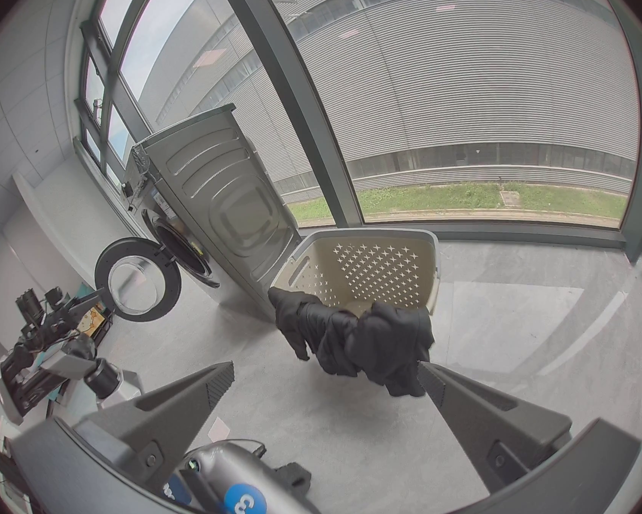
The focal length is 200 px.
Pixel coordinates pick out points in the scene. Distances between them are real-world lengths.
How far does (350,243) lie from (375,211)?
0.51 m

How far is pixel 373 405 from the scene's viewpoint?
18.97 inches

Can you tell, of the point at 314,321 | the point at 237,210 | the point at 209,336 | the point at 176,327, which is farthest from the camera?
the point at 176,327

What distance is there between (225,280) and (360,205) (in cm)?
74.2

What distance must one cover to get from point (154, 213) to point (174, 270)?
0.41 m

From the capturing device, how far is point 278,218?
82.0 centimetres

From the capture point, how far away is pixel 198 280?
36.36 inches

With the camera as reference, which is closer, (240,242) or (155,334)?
(240,242)

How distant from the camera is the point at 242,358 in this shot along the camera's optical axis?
2.605ft

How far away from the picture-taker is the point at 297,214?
1.25m

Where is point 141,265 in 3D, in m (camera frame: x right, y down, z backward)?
(-0.859, 0.033, -0.741)

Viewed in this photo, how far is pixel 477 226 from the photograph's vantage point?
0.74 m

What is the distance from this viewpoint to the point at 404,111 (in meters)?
0.61

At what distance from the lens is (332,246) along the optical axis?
2.016 ft

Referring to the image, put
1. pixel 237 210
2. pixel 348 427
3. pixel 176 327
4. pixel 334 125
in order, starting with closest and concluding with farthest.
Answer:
pixel 348 427
pixel 237 210
pixel 334 125
pixel 176 327

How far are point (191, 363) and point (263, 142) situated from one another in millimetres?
1266

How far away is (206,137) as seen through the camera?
528 millimetres

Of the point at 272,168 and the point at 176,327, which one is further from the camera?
the point at 176,327

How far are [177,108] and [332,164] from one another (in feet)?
3.97

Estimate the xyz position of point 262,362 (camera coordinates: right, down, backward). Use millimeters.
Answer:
(-244, 440, -741)

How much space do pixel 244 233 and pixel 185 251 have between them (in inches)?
17.65

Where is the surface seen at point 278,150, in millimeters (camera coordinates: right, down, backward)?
(-220, -556, -948)

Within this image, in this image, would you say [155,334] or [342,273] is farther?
[155,334]
